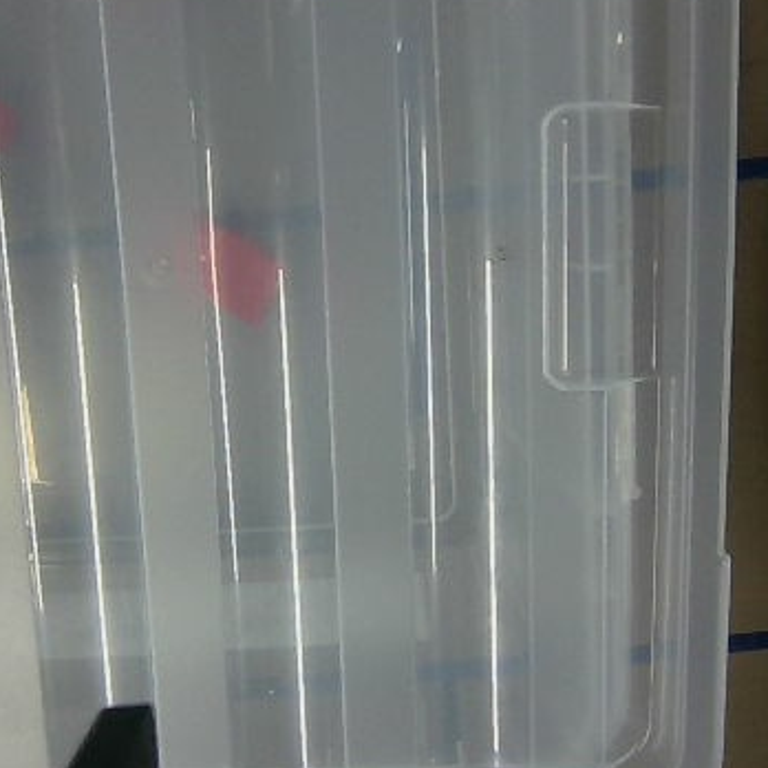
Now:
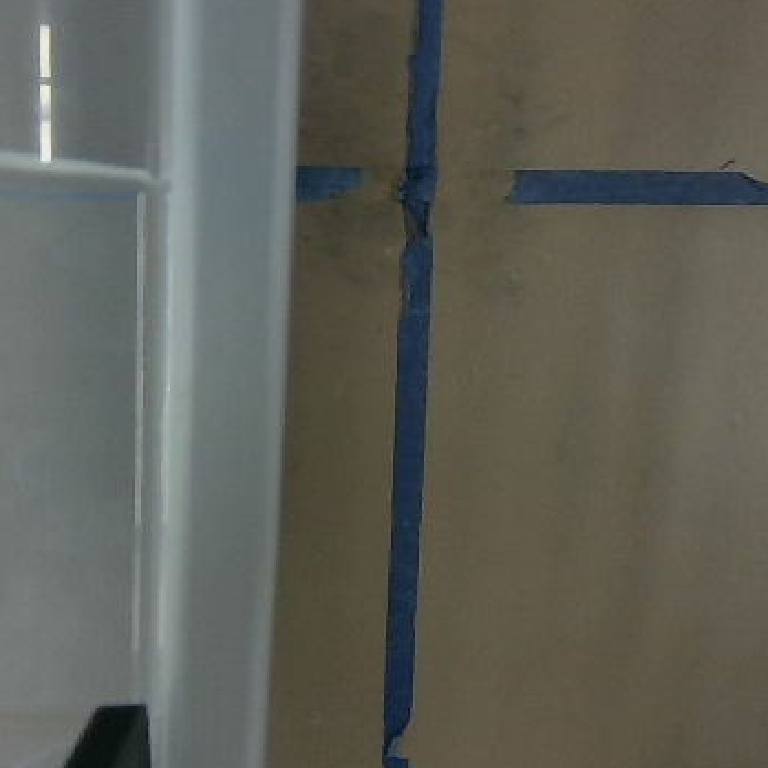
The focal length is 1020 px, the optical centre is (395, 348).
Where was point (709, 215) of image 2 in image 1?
out of view
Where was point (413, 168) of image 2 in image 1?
out of view
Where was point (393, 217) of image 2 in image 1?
out of view
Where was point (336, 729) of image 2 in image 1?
out of view
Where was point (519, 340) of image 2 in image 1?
out of view
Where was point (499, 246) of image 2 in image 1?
out of view
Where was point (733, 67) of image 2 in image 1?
out of view
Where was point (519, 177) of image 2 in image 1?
out of view
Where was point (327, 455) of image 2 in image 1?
out of view
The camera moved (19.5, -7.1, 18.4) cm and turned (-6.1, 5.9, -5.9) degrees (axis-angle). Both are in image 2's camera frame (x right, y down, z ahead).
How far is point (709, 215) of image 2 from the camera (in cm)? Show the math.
Same point in image 1: out of view, so can't triangulate
Estimated depth ~ 31.9 cm
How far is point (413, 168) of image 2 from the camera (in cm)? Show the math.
Same point in image 1: out of view, so can't triangulate
Estimated depth ~ 30.7 cm
